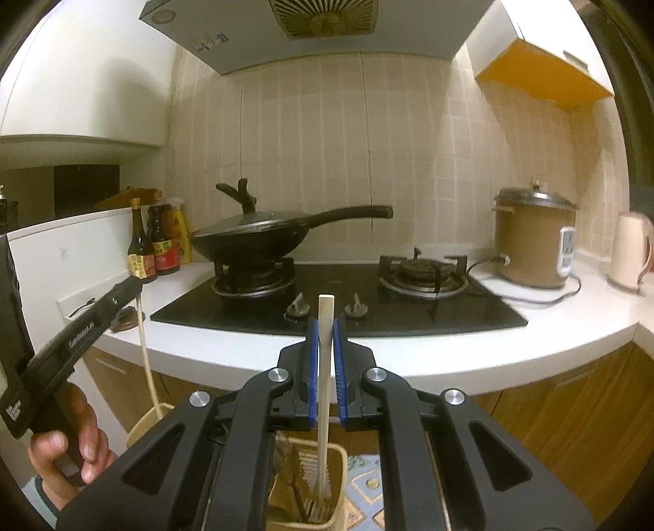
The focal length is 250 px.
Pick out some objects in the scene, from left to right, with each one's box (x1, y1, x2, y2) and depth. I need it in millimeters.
- soy sauce bottle: [128, 198, 157, 283], 636 mm
- soy sauce bottle: [149, 199, 180, 275], 741 mm
- black gas stove: [151, 249, 527, 337], 503 mm
- yellow spray bottle: [167, 197, 191, 264], 860 mm
- black wok: [191, 178, 393, 266], 478 mm

